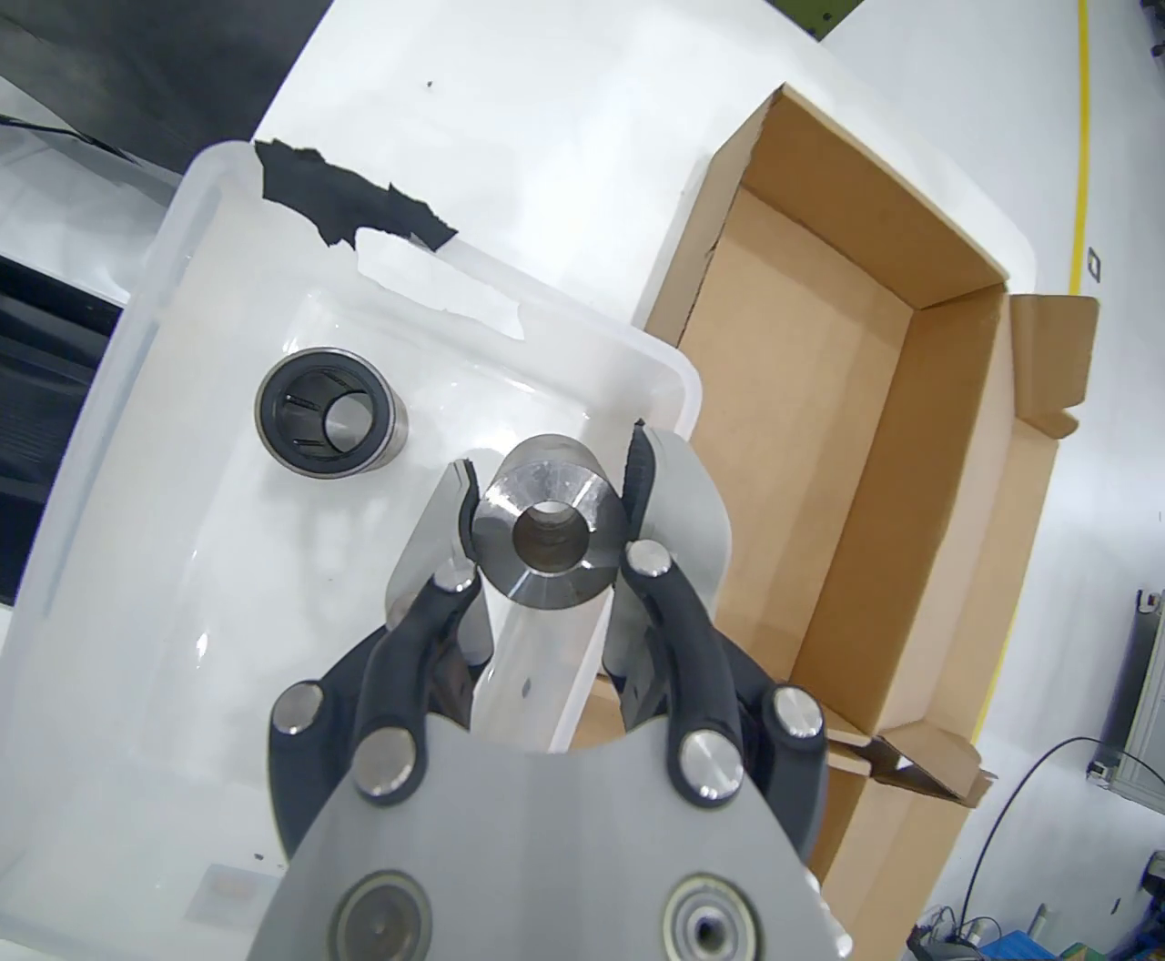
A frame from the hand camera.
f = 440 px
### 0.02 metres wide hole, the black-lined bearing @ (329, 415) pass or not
No.

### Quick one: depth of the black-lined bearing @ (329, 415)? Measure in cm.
23.0 centimetres.

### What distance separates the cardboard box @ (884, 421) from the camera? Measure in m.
0.320 metres.

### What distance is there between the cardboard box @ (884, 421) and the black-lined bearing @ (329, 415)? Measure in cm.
38.0 centimetres.

